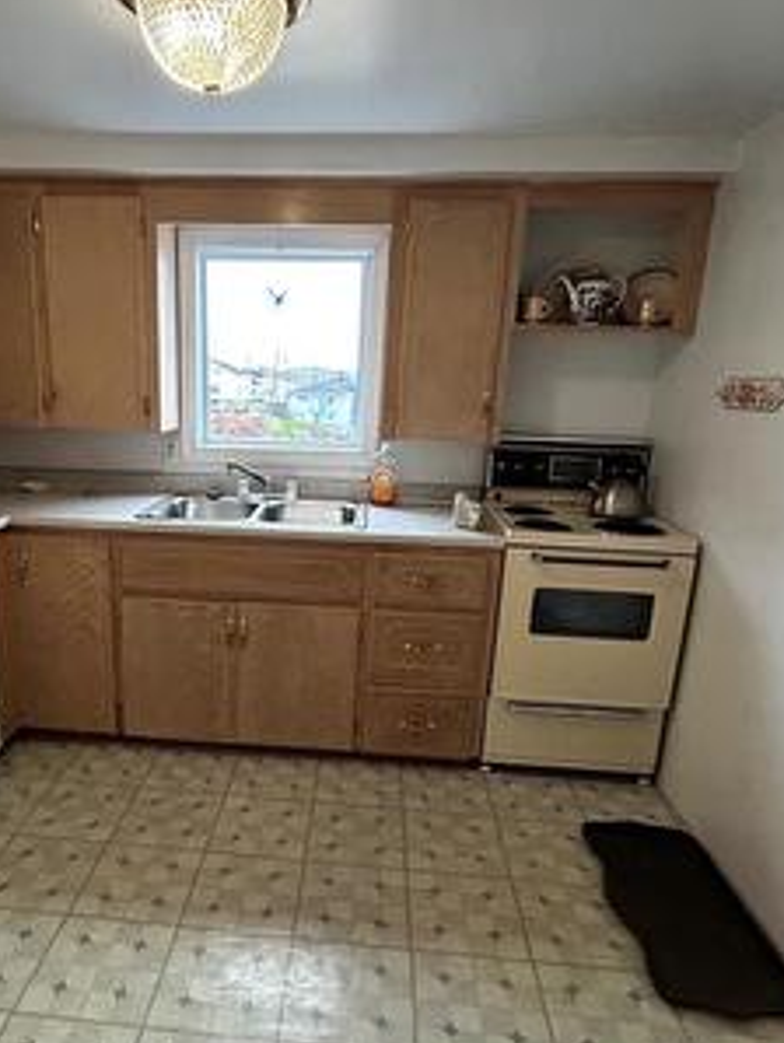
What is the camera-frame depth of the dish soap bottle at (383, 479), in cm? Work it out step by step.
Edge pixels: (383, 443), (383, 507)
Actual span parallel to the image plane ~ 26.9 cm
Span in pixels = 507 - 443 = 64 px
Focal length ~ 760 px
Distance from the camera = focal length * actual span / span in pixels = 760 * 26.9 / 64 = 319.4 cm
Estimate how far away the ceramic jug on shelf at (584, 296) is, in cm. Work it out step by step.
Edge pixels: (555, 295), (623, 295)
Actual span parallel to the image plane ~ 25.5 cm
Span in pixels = 623 - 555 = 68 px
Distance from the camera = focal length * actual span / span in pixels = 760 * 25.5 / 68 = 285.0 cm
